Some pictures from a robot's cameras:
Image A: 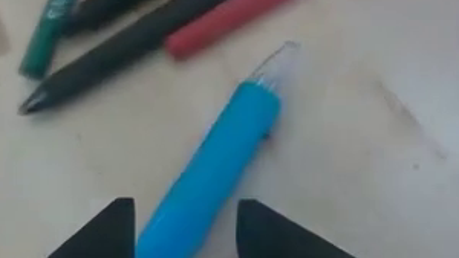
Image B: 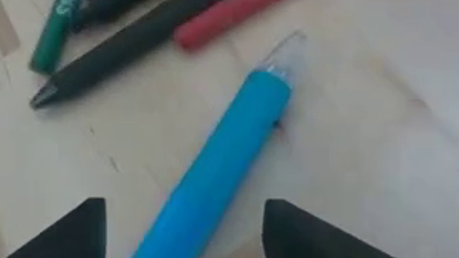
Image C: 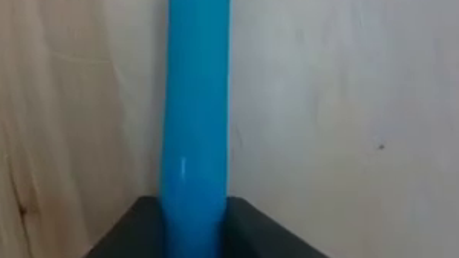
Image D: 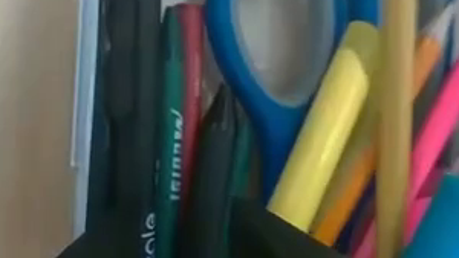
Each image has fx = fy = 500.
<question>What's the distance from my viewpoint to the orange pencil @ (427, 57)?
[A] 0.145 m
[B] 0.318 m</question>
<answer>A</answer>
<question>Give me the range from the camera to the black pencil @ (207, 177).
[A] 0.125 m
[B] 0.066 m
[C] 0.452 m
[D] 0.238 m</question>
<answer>A</answer>
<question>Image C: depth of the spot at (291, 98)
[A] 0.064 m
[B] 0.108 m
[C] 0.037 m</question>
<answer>B</answer>
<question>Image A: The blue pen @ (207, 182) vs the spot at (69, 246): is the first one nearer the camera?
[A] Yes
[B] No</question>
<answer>B</answer>
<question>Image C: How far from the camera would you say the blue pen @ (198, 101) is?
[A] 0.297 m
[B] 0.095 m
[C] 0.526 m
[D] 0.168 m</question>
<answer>B</answer>
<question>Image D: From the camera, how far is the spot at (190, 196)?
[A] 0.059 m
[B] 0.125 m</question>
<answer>B</answer>
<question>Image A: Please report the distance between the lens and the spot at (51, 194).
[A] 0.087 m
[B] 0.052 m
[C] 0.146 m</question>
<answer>C</answer>
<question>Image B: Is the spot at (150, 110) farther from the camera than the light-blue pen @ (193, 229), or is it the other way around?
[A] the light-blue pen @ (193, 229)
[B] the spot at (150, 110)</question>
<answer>B</answer>
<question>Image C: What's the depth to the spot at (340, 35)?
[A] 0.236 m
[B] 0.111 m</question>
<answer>B</answer>
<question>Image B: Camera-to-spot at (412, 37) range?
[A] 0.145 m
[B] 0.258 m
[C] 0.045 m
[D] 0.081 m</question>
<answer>A</answer>
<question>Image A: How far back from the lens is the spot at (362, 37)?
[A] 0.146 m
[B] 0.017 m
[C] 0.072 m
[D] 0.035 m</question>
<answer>A</answer>
